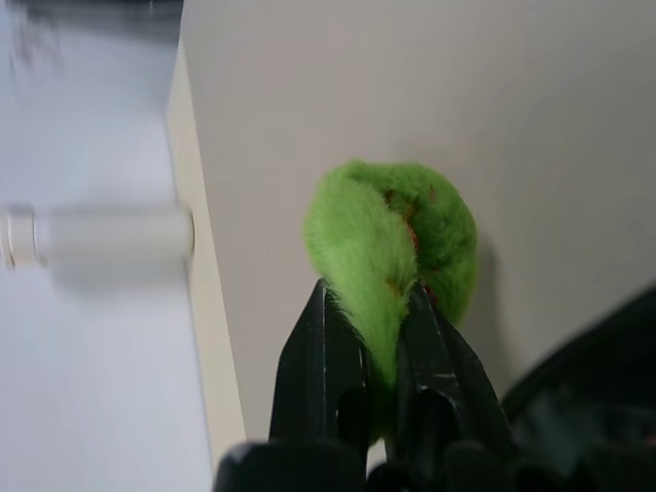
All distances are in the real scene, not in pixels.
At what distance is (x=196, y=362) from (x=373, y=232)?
0.615 m

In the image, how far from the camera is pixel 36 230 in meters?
0.468

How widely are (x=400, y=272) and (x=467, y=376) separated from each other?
2.0 centimetres

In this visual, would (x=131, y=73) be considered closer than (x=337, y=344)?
No

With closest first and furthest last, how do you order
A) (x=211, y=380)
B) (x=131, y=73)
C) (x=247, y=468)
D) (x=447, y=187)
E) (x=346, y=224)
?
1. (x=247, y=468)
2. (x=346, y=224)
3. (x=447, y=187)
4. (x=211, y=380)
5. (x=131, y=73)

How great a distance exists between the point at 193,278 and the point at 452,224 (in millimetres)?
569

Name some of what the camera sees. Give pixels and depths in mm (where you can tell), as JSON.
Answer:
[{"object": "small fuzzy green ball", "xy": [395, 252], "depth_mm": 72}, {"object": "blurred white bottle", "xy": [108, 235]}]

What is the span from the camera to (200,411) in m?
0.601

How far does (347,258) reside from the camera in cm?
7.0

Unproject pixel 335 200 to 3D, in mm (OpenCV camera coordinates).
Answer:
(1, -9, 76)

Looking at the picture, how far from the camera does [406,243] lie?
7.6cm

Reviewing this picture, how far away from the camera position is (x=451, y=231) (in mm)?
101

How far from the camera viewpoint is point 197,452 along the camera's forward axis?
1.910ft

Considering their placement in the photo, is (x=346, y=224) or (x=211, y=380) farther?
(x=211, y=380)

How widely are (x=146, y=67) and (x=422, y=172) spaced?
84.4cm

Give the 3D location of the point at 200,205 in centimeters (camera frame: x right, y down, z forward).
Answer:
(-16.9, -5.7, 53.7)

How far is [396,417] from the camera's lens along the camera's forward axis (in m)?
0.066

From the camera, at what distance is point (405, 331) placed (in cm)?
6.6
